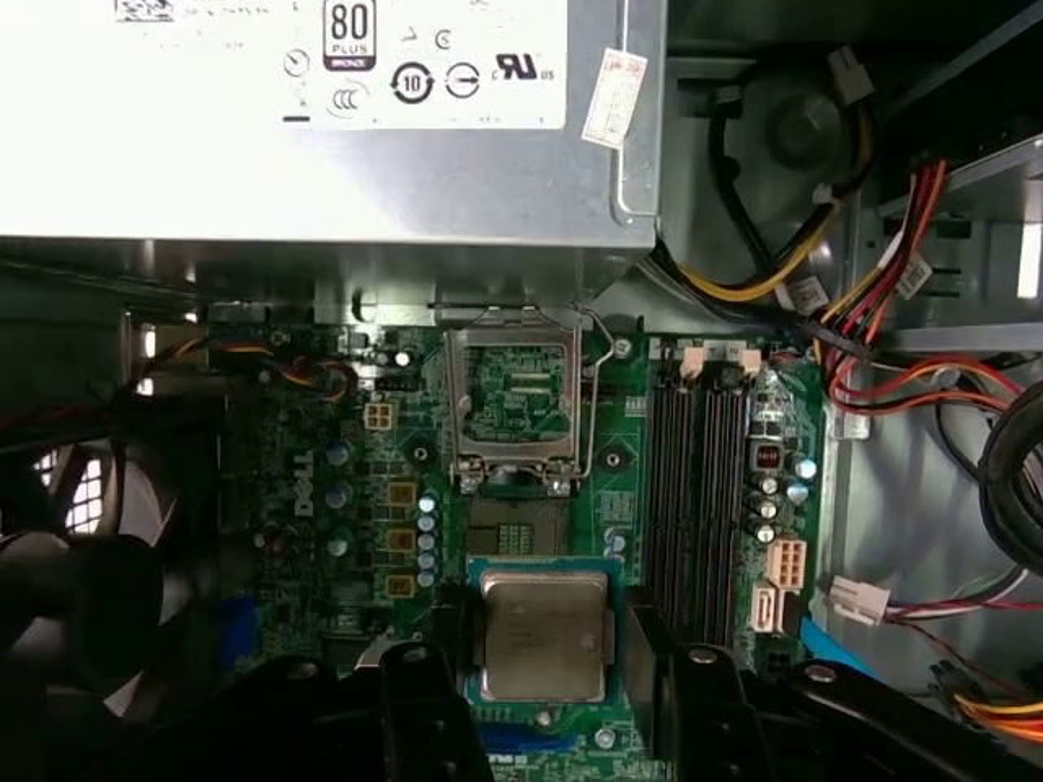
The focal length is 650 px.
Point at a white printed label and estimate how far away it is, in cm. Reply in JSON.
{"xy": [621, 77], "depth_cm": 10.4}
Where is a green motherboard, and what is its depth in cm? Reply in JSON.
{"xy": [349, 500], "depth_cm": 25.4}
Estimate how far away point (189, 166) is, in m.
0.107
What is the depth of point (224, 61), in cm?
10.5
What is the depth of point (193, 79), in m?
0.106
